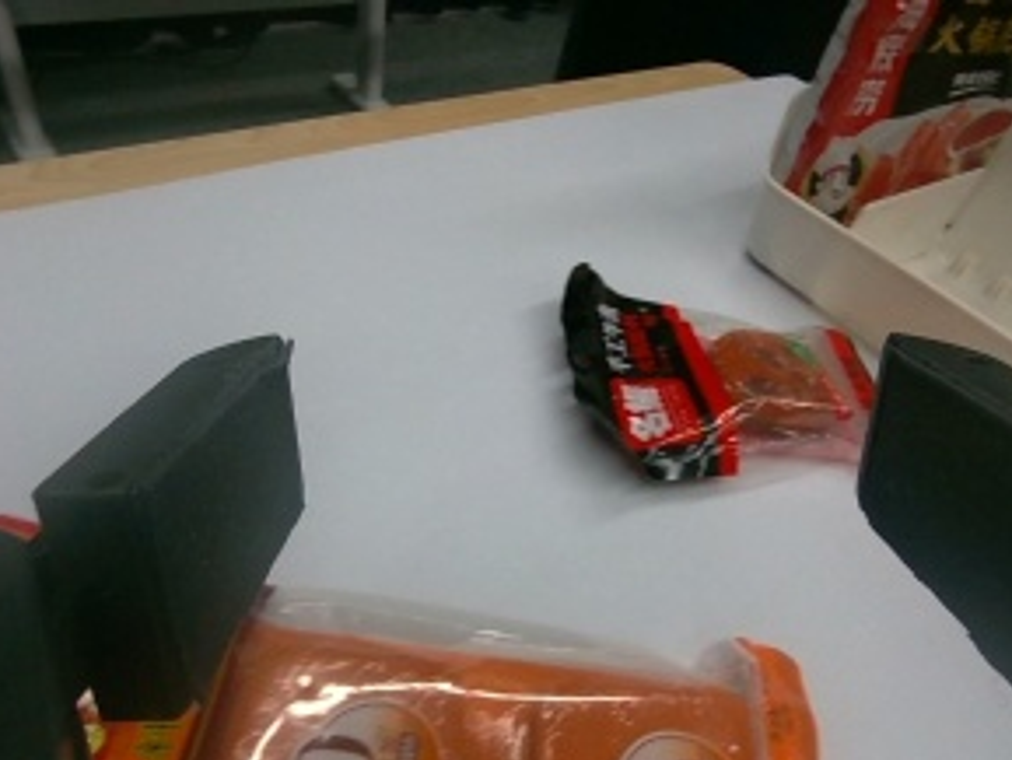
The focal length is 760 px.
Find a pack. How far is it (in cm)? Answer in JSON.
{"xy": [495, 754], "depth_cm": 19.7}
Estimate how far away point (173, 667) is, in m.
0.07
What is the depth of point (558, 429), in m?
0.32
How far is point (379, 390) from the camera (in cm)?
31.1
